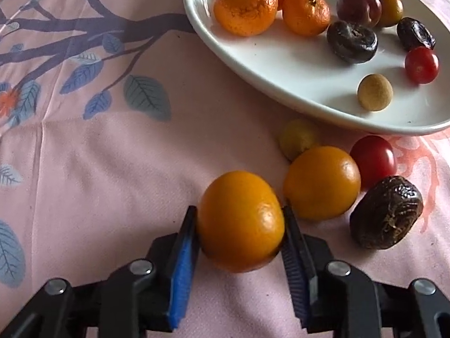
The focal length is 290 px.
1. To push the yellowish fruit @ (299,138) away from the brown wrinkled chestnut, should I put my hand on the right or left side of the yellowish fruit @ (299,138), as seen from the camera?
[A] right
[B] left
[A]
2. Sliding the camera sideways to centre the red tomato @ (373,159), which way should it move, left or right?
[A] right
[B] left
[A]
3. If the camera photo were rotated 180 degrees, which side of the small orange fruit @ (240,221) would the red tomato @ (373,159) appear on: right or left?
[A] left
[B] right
[A]
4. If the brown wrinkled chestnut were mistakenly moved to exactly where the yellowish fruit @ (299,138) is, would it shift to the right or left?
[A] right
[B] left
[B]
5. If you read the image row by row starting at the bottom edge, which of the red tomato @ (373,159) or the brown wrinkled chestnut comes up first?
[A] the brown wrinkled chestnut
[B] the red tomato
[A]
